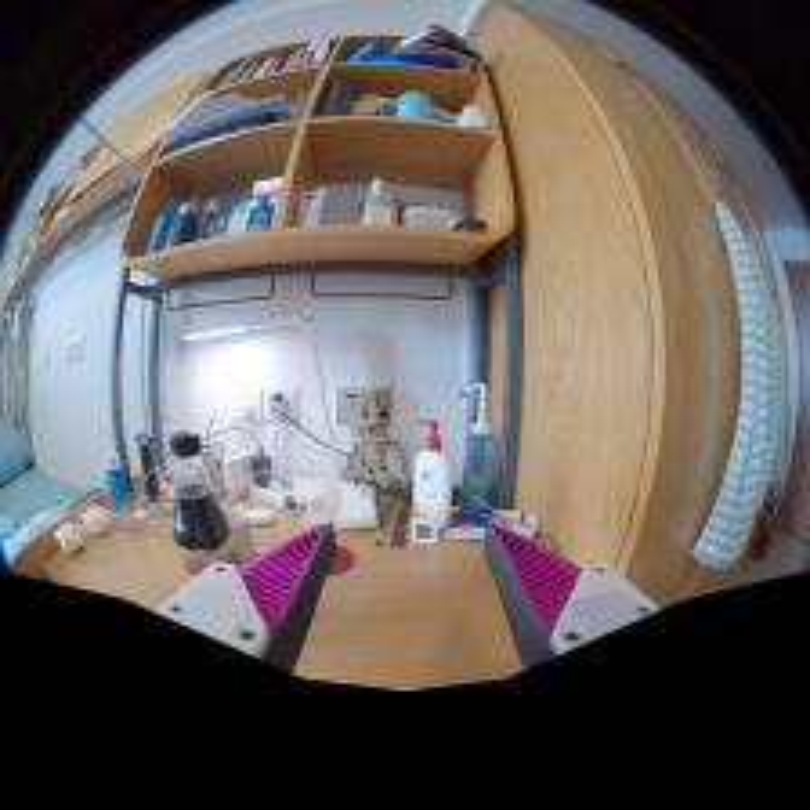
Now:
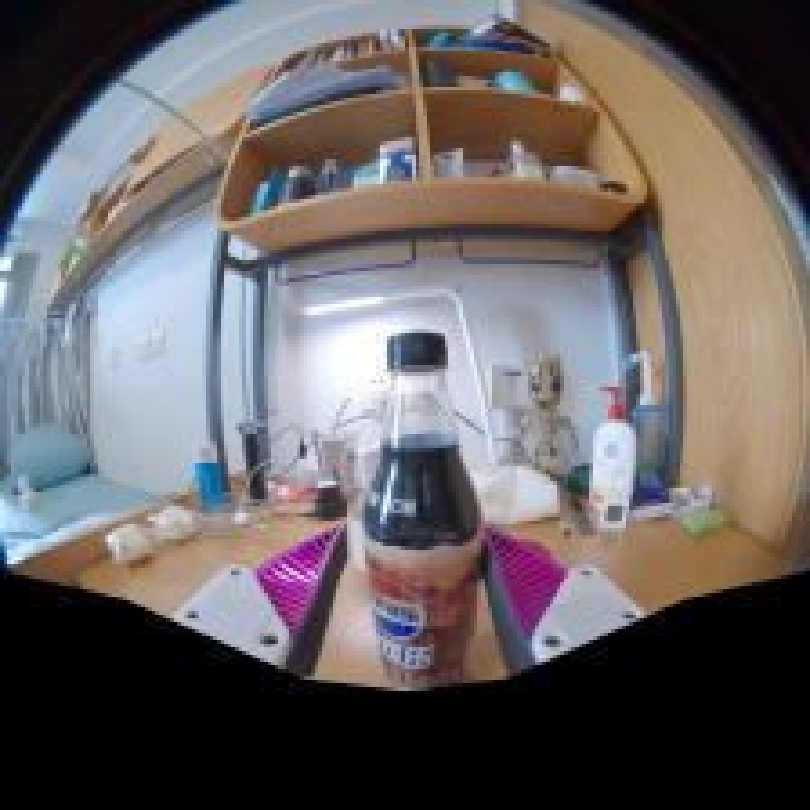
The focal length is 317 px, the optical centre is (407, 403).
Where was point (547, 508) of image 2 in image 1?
[366, 520]
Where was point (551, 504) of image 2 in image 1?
[369, 517]
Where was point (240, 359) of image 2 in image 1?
[139, 371]
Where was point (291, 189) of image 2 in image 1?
[175, 231]
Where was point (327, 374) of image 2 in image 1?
[205, 388]
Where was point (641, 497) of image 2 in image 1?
[462, 517]
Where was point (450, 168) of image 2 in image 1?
[308, 210]
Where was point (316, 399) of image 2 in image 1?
[197, 410]
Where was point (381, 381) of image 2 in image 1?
[247, 397]
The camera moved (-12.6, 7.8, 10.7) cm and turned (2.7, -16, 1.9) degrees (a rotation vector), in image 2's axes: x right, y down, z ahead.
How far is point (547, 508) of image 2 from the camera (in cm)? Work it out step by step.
Match in image 1: (366, 520)
Lens distortion: too large to triangulate
Estimated depth ~ 42.0 cm
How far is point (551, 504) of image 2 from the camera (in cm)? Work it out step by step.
Match in image 1: (369, 517)
Lens distortion: too large to triangulate
Estimated depth ~ 41.9 cm
